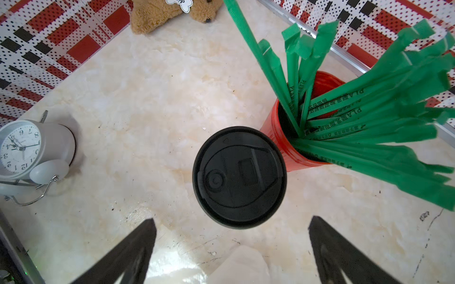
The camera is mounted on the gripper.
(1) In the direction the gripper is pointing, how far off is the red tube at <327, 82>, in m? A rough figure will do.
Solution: 0.15
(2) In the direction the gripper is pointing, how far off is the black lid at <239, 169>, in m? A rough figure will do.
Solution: 0.05
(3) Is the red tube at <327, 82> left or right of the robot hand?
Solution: right
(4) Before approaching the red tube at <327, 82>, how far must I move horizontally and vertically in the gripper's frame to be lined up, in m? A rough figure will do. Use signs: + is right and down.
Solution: [0.12, -0.06]
